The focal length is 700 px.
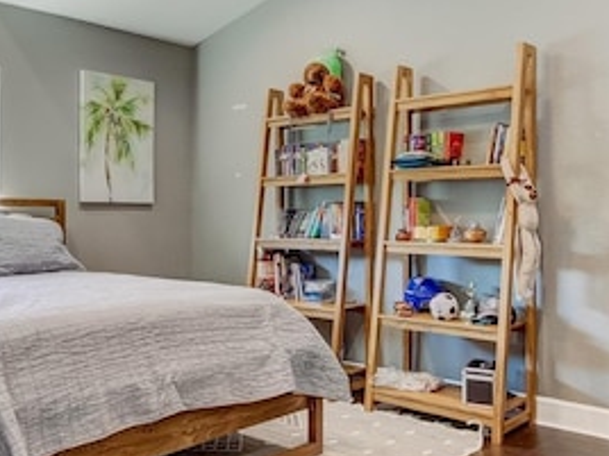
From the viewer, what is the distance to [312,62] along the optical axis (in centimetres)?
458

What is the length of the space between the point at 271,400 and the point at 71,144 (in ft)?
8.42

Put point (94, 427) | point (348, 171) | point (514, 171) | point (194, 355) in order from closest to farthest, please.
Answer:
point (94, 427), point (194, 355), point (514, 171), point (348, 171)

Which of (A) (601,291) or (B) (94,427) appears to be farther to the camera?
(A) (601,291)

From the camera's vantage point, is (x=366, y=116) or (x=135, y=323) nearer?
(x=135, y=323)

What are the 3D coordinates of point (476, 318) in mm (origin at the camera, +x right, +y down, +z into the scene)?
(877, 464, 3761)

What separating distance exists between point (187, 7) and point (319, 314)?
2293 millimetres

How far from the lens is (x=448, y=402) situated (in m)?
3.70

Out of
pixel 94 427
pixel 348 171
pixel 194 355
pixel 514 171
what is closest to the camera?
pixel 94 427

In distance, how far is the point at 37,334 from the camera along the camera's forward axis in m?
2.17

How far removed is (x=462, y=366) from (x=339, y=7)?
2346 mm

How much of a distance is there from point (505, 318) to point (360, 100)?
1566 mm

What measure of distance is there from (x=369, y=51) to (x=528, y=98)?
1120 millimetres

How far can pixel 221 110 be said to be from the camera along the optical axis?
526 cm

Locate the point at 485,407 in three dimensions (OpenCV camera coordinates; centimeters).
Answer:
(88, 88, 361)

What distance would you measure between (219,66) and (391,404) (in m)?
2.77

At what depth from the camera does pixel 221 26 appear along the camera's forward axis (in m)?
5.16

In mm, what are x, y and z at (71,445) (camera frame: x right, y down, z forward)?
(-719, 667, 2145)

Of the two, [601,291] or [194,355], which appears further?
[601,291]

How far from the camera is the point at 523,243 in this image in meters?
3.53

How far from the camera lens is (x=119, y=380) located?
7.66 feet

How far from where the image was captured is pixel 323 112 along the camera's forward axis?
4462 millimetres

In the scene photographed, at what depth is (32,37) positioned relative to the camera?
4.41 metres
